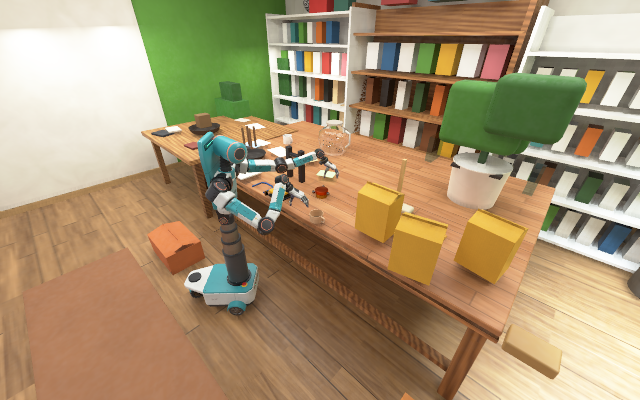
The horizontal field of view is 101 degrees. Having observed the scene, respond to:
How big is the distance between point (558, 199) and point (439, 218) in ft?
5.743

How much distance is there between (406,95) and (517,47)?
133.5 centimetres

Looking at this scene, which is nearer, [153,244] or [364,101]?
[153,244]

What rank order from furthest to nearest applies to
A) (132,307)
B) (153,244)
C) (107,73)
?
(107,73), (153,244), (132,307)

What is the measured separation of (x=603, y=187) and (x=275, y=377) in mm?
3647

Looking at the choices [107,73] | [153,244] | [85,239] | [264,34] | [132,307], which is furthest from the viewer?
[264,34]

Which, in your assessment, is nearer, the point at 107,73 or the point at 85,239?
the point at 85,239

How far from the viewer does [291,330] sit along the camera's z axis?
2.020 metres

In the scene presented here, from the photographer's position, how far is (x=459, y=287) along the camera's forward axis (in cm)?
140.3

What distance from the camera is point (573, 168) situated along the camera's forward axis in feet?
8.928

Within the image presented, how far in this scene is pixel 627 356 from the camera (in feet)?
6.136

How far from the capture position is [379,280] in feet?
8.022

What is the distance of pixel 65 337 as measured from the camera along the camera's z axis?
195.2 centimetres

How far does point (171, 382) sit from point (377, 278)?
1.728 m

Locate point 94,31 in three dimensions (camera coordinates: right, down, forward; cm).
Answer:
(-276.9, -206.9, 326.1)

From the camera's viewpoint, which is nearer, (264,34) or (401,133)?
(401,133)

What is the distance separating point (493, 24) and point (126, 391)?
4583 millimetres

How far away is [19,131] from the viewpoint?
10.193ft

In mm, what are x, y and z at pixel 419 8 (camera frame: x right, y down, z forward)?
(1251, -2408, 3339)

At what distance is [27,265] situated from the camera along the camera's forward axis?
8.453ft

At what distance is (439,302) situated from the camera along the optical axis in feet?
4.493

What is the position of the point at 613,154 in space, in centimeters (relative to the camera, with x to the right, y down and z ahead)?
(264.2, -41.0, 239.0)

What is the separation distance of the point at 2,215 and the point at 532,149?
6.133m
